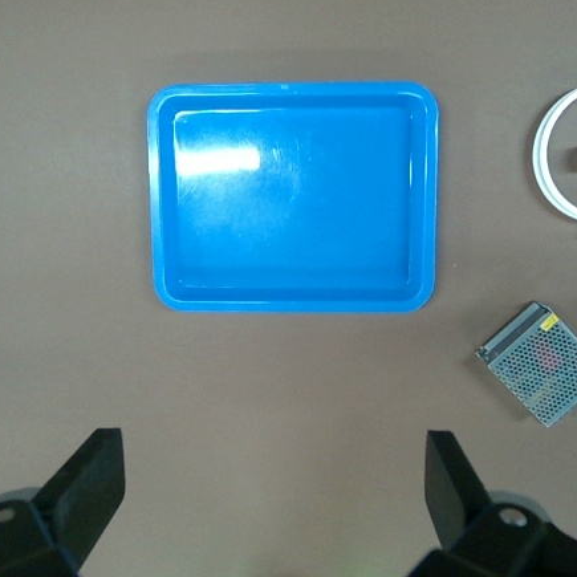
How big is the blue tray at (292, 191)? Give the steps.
Real size ≈ 33.0 cm
Edges: (150, 196), (435, 196)
Size in the image = 435 - 150 = 285 px
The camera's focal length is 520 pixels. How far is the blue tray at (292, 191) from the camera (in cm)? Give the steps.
Depth = focal length * real size / size in the image = 520 * 33.0 / 285 = 60.2 cm
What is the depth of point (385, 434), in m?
0.66
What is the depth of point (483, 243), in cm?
62.4
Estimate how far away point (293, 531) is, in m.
0.68
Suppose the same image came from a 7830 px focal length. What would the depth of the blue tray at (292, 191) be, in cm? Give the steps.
Depth = focal length * real size / size in the image = 7830 * 33.0 / 285 = 906.6 cm
